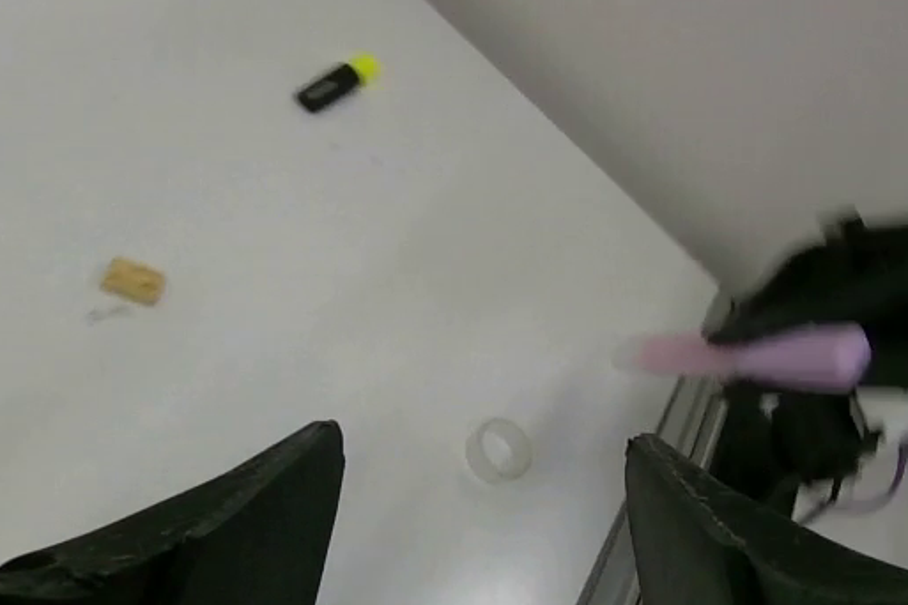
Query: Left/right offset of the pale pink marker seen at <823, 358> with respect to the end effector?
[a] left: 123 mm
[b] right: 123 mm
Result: [b]
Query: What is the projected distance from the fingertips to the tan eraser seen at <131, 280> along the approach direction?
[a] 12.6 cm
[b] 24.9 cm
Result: [b]
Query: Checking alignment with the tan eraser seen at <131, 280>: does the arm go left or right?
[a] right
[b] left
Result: [b]
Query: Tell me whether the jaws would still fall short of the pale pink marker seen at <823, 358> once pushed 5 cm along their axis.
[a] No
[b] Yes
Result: [b]
